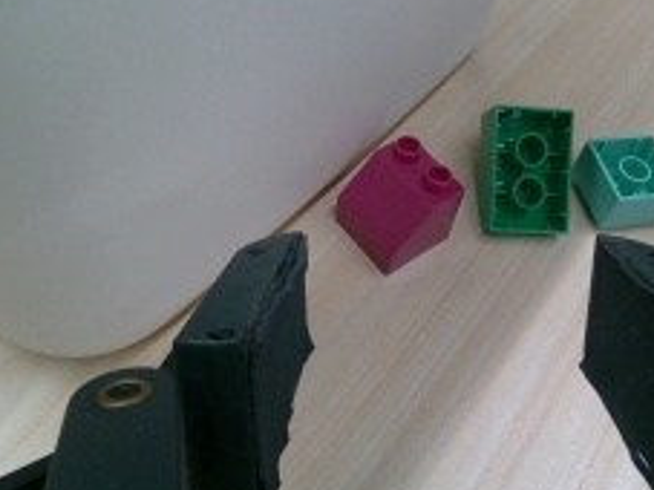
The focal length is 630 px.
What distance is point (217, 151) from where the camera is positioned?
6.57 inches

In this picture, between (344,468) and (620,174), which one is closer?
(344,468)

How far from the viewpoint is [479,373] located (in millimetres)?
206

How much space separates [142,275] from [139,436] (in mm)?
114

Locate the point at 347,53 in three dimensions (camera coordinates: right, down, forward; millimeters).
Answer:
(7, -58, 192)

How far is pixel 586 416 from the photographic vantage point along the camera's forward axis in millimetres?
199

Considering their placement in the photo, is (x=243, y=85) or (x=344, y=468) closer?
(x=243, y=85)

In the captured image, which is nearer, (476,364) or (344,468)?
(344,468)

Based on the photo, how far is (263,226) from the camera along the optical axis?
215 mm

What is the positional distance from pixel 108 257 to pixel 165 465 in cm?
10.9

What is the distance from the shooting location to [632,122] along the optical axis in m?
0.28

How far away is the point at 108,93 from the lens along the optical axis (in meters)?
0.13

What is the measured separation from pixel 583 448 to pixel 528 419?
0.77 inches

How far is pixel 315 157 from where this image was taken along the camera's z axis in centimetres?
21.5

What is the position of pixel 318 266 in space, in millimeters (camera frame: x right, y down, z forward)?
(-2, 8, 228)

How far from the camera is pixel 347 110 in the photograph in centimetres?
21.5

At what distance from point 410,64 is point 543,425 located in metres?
0.14

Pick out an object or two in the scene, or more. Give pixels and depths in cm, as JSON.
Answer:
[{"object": "mint block", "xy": [632, 180], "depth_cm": 23.2}, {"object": "magenta block", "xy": [404, 206], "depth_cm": 21.5}, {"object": "green block", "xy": [528, 168], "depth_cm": 23.5}]
